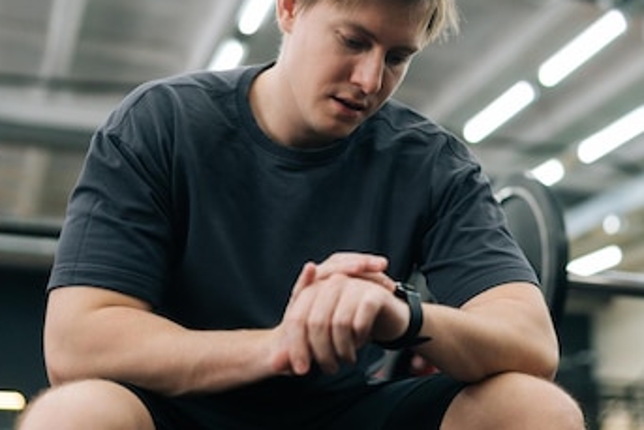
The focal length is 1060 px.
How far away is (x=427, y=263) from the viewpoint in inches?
49.4

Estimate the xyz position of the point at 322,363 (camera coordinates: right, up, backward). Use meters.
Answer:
(0.00, -0.13, -0.96)

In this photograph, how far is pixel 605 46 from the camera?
6160 millimetres

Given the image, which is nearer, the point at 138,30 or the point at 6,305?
the point at 138,30

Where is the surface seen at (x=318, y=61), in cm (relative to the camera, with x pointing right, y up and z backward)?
(0, 18, -122)

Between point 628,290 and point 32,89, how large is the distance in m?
6.82

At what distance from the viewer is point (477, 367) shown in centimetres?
105

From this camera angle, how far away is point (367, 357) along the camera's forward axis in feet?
4.21

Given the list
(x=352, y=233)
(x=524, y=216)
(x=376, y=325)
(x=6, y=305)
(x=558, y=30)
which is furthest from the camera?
(x=6, y=305)

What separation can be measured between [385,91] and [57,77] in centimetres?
673

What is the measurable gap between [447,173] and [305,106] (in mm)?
192

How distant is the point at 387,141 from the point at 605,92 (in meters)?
6.50

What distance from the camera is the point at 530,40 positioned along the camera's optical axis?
6567mm

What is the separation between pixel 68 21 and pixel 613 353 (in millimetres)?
7986

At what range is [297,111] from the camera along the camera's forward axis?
4.06 ft

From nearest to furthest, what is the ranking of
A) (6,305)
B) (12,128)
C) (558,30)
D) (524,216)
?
(524,216) → (558,30) → (12,128) → (6,305)

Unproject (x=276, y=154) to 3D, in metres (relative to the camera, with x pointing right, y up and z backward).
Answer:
(-0.05, 0.07, -1.23)

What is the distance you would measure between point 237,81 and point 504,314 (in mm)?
444

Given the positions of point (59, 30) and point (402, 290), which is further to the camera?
point (59, 30)

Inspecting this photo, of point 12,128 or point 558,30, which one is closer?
point 558,30

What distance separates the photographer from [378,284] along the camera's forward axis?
0.99 meters

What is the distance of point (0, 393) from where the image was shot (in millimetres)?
10334

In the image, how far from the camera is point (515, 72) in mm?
7236
